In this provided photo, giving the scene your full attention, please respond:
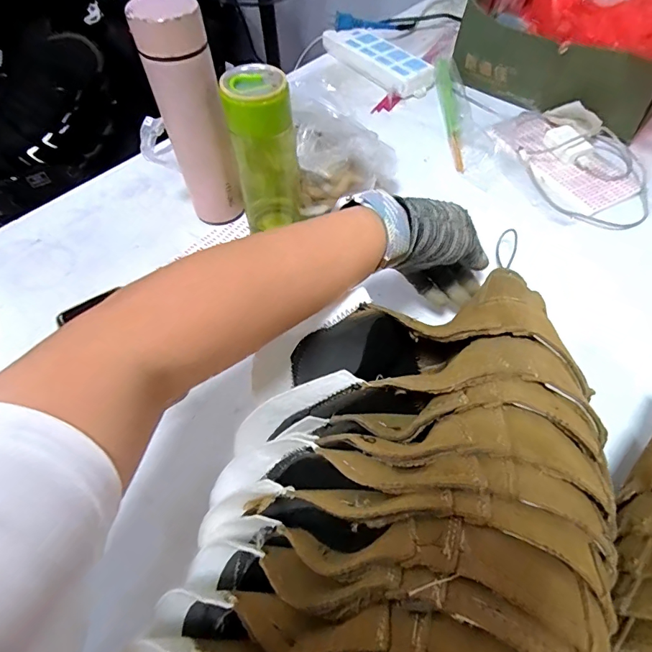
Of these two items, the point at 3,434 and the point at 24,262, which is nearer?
the point at 3,434

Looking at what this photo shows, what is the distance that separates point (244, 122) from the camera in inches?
16.66

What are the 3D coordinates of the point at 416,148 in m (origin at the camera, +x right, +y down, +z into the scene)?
(0.138, -0.270, 0.647)

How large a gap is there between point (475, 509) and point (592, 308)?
1.265 feet

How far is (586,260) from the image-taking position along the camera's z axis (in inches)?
20.42

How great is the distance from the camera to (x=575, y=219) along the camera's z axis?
0.554m

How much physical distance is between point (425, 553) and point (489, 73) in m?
0.753

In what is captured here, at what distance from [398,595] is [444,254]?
0.259 m

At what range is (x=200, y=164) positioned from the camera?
19.48 inches

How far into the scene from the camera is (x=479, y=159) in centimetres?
62.8

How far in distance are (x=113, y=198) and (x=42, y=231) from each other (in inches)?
3.94

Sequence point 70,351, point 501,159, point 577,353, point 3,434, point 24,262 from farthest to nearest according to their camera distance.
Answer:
point 501,159
point 24,262
point 577,353
point 70,351
point 3,434

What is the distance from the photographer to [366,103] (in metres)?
0.738

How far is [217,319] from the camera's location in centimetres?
24.4

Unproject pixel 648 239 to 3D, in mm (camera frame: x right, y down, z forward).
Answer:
(414, -111, 533)

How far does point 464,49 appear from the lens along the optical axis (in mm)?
714

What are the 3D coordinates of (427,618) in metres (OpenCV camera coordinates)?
(0.042, 0.120, 0.174)

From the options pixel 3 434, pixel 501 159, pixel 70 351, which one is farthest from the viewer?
pixel 501 159

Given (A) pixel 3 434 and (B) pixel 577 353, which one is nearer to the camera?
(A) pixel 3 434

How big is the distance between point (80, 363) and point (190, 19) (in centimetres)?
34.2

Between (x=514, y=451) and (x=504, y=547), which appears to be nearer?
(x=504, y=547)

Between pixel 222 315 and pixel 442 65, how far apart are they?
0.763 m

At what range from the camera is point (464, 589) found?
7.08 inches
